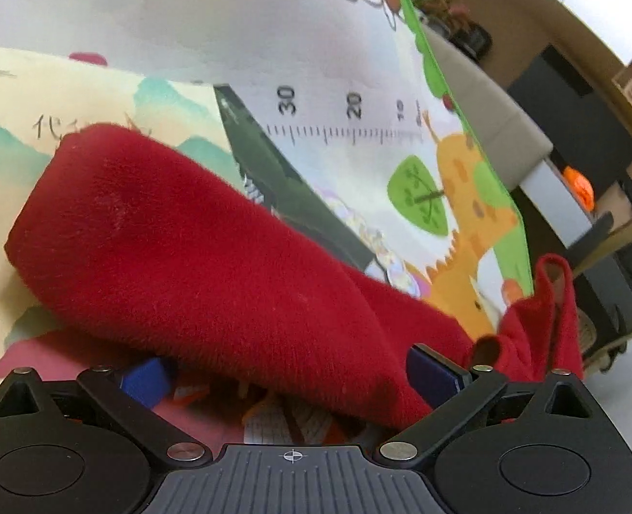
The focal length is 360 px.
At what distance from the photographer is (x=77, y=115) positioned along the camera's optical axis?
0.540 feet

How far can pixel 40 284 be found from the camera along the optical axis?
3.87 inches

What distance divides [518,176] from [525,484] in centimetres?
144.1

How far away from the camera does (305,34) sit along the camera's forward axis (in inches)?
13.12

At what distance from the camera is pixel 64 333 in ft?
0.383

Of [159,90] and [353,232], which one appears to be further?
[353,232]

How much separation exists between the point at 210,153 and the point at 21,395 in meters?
0.200

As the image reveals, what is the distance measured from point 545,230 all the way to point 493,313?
1078mm

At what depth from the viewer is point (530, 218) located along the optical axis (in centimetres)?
130.1

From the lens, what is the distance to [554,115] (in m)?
1.352

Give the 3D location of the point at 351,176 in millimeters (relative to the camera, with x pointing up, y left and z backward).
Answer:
(94, -42, -413)

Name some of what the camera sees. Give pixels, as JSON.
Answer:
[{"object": "red garment", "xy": [204, 249]}]

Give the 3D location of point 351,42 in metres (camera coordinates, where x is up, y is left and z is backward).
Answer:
(0.257, -0.047, -0.380)

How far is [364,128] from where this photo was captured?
424 millimetres

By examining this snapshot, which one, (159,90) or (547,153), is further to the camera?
(547,153)

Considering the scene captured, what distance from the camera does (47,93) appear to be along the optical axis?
0.498 feet

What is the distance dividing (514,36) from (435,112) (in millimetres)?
1454

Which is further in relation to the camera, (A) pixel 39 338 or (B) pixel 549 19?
(B) pixel 549 19
